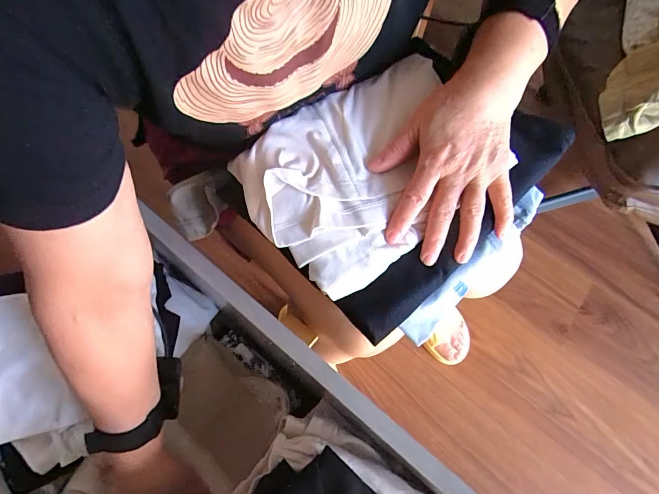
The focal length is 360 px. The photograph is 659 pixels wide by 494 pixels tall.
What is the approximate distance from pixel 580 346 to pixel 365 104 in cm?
70.6

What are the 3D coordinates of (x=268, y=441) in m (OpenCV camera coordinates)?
(-0.080, 0.254, 0.472)

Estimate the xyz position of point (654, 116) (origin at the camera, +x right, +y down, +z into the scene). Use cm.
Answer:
(32.2, -12.9, 35.9)

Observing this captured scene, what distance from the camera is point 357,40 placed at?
287mm

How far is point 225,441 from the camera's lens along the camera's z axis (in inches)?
18.06

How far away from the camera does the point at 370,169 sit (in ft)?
1.049

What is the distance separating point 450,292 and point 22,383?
474 mm

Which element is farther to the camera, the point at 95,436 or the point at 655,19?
the point at 655,19

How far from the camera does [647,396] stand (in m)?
0.702

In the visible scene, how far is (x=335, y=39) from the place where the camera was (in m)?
0.276

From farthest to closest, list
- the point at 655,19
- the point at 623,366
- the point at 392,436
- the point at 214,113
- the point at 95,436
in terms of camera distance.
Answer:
the point at 623,366, the point at 655,19, the point at 95,436, the point at 392,436, the point at 214,113

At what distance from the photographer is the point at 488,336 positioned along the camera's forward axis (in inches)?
29.15

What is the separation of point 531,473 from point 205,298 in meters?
0.647

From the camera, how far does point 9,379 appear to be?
40.3 cm

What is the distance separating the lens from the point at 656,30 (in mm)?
375

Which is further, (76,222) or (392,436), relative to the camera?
(392,436)

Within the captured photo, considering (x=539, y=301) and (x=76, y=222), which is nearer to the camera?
(x=76, y=222)

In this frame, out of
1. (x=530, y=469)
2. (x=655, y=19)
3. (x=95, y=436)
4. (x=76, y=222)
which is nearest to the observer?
(x=76, y=222)

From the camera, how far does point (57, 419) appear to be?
409 mm

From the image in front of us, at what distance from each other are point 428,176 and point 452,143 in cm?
3.2

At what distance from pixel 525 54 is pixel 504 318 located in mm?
615

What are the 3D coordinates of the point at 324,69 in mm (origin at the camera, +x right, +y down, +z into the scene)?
(-4, -145, 296)
